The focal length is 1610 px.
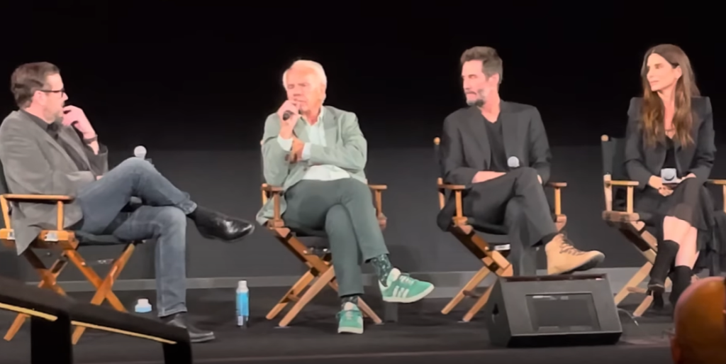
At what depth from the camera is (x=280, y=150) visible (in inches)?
255

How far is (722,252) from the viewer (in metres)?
6.70

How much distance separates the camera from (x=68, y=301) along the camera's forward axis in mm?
1670

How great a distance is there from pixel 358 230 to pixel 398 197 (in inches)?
109

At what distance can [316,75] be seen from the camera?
22.0ft

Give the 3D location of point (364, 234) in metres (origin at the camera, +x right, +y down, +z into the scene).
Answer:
(0.00, 0.20, 6.10)

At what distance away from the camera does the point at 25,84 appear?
613 cm

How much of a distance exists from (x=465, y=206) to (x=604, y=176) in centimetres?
71

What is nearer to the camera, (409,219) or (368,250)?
(368,250)

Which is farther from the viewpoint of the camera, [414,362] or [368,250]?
[368,250]

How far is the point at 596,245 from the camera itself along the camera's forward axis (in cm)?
903

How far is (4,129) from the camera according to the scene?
5934 millimetres

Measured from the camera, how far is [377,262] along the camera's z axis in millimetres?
6012

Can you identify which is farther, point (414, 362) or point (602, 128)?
point (602, 128)

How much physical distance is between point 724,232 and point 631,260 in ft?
7.62

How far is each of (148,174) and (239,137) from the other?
283 cm

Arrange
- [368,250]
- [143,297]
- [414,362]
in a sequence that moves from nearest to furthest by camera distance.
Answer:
[414,362] < [368,250] < [143,297]

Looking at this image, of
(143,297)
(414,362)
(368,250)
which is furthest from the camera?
(143,297)

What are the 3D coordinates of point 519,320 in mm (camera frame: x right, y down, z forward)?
(497, 440, 5125)

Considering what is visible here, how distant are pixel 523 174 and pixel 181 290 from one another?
1478 millimetres

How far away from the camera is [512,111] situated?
7.06m

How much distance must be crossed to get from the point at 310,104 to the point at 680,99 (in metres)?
1.57

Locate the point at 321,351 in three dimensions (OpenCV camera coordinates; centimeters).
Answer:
(-14, 56, 532)
